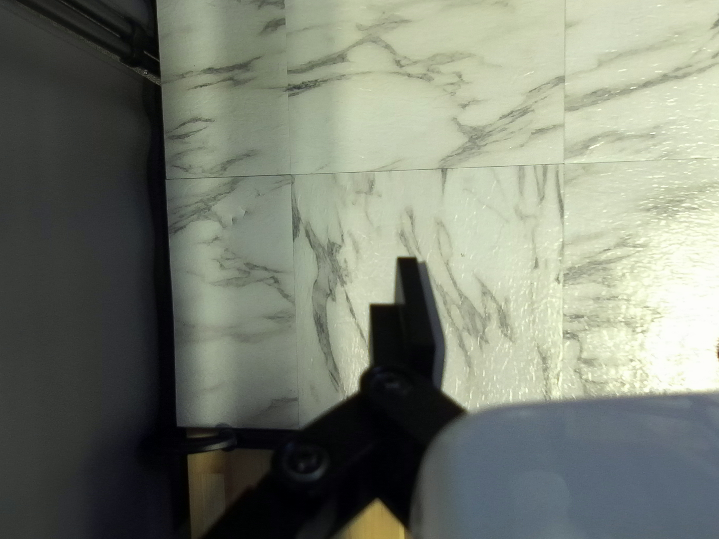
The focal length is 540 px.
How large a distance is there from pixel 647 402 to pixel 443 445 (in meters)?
0.030

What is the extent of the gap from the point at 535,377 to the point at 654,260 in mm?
180

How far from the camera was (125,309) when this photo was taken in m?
0.611

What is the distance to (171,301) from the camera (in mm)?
666

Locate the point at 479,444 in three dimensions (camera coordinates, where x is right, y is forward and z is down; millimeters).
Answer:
(16, 72, 23)

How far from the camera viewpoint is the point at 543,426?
2.89 inches

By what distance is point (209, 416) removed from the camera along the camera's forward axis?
2.194 ft

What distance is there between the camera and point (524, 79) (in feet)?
1.964

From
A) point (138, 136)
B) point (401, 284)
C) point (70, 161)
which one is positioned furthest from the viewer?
point (138, 136)

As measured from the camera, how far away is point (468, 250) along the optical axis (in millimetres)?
617

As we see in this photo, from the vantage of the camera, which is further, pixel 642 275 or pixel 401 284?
pixel 642 275

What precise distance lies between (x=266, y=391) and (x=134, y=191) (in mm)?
285

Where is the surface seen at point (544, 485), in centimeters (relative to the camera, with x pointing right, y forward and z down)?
(2.3, 6.6, 2.6)

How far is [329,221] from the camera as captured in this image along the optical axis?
2.085 feet

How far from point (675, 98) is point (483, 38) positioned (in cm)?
21.2

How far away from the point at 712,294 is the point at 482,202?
0.264 metres

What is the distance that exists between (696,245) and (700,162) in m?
0.088

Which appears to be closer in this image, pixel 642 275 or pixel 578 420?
pixel 578 420

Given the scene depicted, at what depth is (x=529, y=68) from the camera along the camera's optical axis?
1.959ft

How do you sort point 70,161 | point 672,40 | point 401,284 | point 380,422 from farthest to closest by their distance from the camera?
1. point 672,40
2. point 70,161
3. point 401,284
4. point 380,422

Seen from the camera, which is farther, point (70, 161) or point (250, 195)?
point (250, 195)

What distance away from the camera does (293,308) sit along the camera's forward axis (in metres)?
0.647

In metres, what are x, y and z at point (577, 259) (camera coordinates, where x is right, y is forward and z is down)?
(0.242, 0.603, -0.010)
